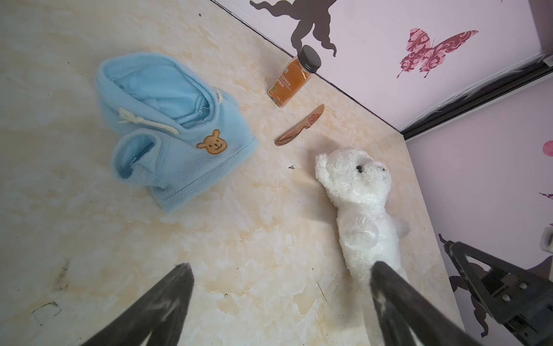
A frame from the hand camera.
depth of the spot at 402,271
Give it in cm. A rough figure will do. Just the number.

31

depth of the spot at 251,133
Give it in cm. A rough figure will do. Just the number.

30

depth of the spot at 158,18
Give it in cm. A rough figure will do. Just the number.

30

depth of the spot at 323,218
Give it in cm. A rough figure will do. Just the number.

36

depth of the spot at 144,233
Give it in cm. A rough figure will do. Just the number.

20

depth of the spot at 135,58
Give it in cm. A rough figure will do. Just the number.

20

